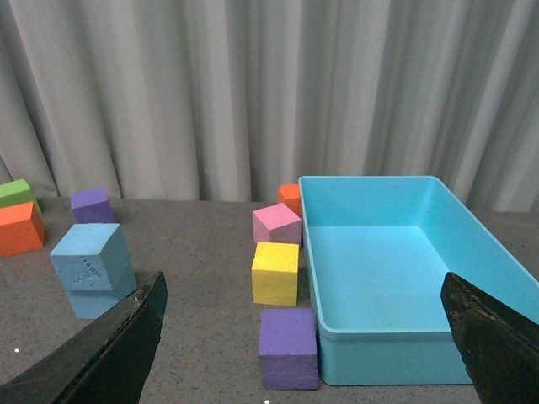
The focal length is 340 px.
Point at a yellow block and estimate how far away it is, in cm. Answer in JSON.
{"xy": [274, 271], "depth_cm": 42.9}
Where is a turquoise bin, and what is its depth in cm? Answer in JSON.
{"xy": [384, 237], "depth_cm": 59.6}
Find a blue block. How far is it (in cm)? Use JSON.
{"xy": [90, 258], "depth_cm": 38.5}
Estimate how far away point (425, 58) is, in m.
0.597
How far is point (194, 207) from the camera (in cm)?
69.5
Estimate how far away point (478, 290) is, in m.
0.088
